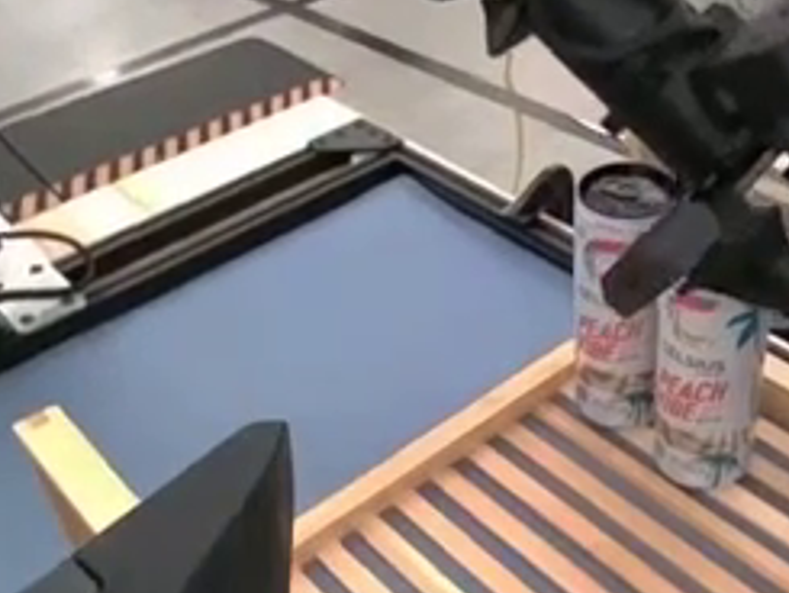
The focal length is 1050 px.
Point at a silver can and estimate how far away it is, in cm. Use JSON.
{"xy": [713, 327], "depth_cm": 51.8}
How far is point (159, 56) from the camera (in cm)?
307.7
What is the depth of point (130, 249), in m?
0.81
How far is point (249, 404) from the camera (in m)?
0.68
